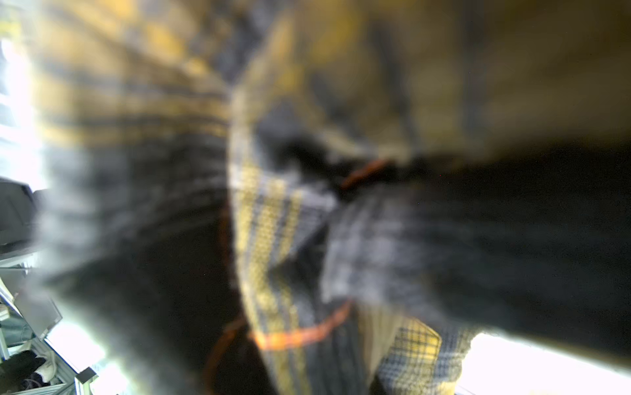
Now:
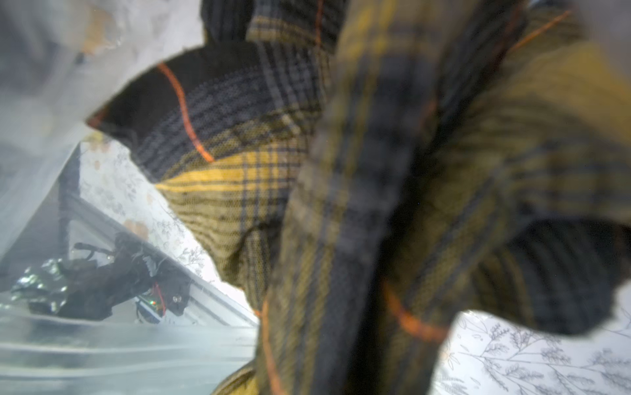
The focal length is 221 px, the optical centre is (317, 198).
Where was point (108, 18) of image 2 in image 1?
out of view
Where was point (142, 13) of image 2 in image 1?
out of view
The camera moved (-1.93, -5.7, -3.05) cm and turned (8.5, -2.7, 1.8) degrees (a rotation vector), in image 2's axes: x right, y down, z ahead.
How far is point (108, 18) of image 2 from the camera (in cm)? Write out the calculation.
Same point in image 1: out of view, so can't triangulate
Depth ≈ 36.2 cm
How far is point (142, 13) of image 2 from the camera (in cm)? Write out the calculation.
Same point in image 1: out of view, so can't triangulate
Depth ≈ 34.0 cm
